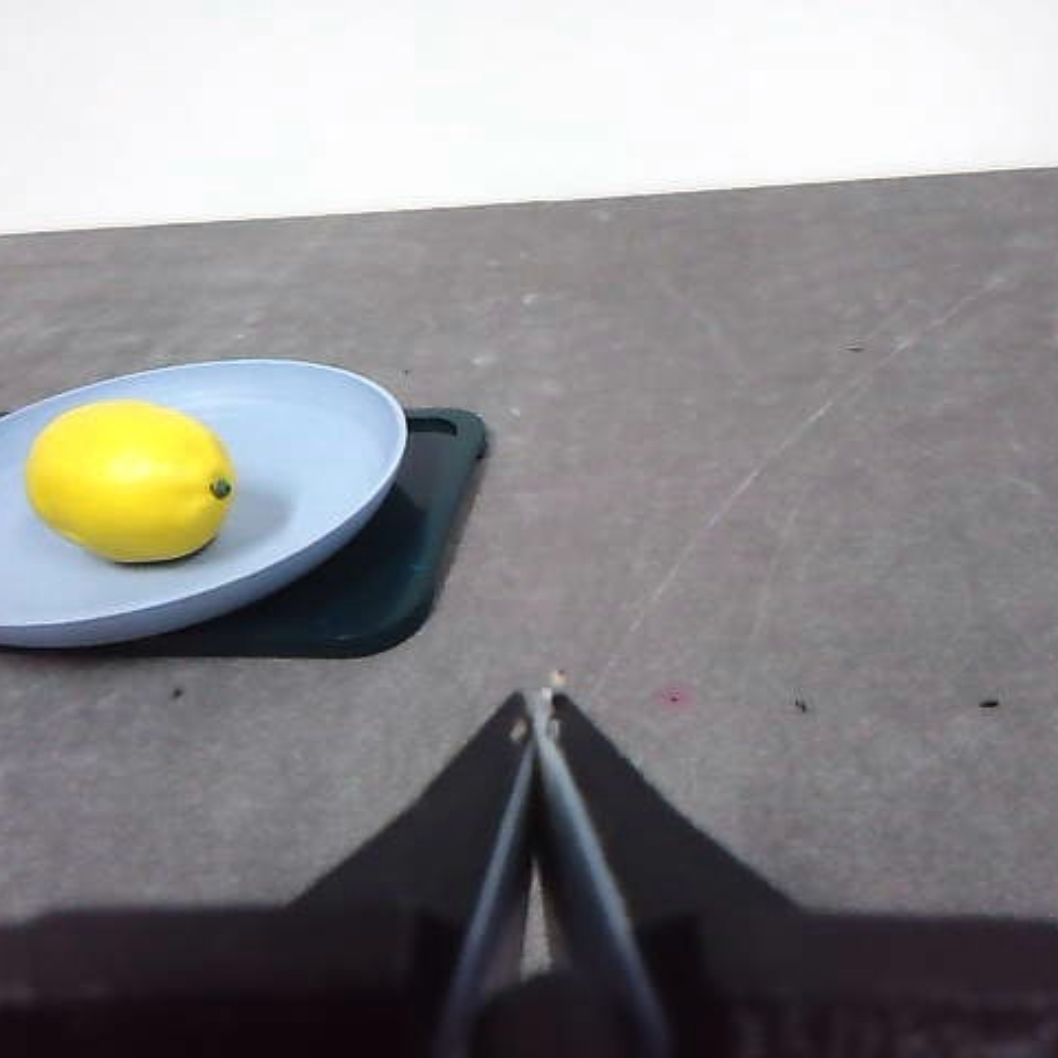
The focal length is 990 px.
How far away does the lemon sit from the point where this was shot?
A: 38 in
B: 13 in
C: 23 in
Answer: B
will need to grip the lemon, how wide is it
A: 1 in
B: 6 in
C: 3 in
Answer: C
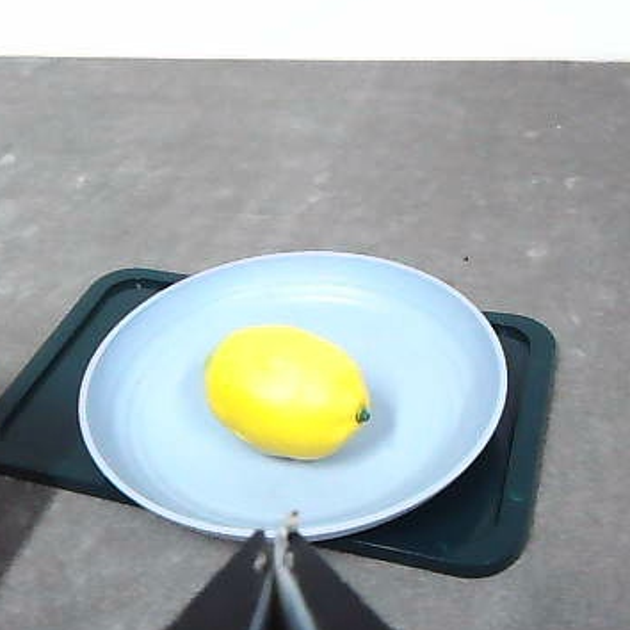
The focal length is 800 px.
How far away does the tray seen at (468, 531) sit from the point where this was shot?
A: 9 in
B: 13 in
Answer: B
